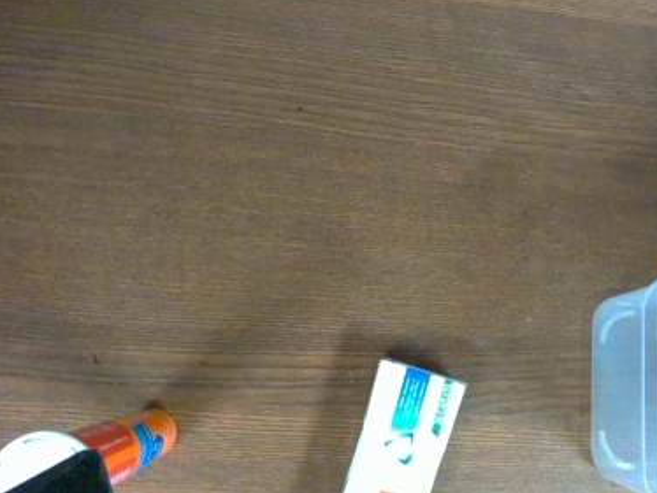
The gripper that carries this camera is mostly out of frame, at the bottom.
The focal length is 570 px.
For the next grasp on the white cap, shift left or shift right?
left
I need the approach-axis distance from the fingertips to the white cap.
7.5 cm
